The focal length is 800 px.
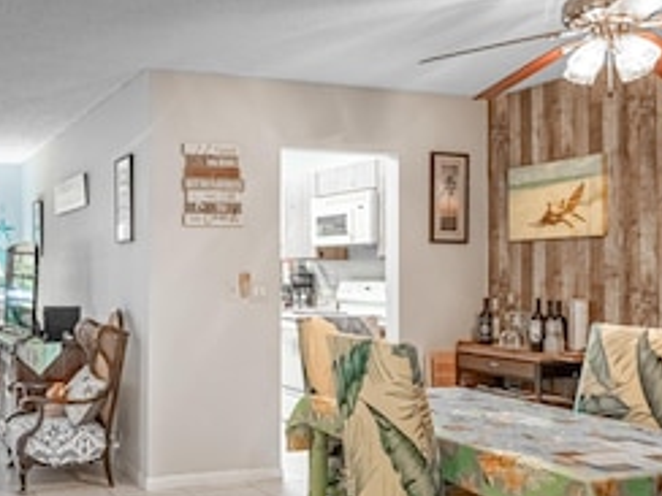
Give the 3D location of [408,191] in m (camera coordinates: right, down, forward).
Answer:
(0.46, -0.37, 5.40)

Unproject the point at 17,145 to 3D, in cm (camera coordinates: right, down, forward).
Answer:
(-290, -96, 703)

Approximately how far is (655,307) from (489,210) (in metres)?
1.37

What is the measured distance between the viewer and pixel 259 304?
4.84 metres

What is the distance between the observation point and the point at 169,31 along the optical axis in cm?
381

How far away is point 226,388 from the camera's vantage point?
474 cm

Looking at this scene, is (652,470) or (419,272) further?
(419,272)

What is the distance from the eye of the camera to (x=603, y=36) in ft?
9.70

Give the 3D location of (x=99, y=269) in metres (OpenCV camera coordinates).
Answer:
(-1.65, 0.15, 5.47)

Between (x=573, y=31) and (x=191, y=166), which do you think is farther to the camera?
(x=191, y=166)

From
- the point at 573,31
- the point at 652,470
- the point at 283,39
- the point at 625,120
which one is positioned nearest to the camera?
the point at 652,470

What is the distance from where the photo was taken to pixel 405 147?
5395mm

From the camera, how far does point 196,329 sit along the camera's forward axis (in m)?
4.63

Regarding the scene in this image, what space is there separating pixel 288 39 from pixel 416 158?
164 cm

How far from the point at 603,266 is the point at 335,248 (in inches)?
127

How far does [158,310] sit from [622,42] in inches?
107

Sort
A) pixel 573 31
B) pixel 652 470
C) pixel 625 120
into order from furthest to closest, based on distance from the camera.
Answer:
pixel 625 120 > pixel 573 31 > pixel 652 470

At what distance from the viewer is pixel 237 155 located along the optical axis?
15.6 feet

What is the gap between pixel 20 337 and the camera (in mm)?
5586

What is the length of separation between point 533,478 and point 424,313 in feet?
10.4

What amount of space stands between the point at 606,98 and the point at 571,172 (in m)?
0.45

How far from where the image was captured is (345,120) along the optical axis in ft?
17.0

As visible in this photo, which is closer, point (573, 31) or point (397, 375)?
point (397, 375)
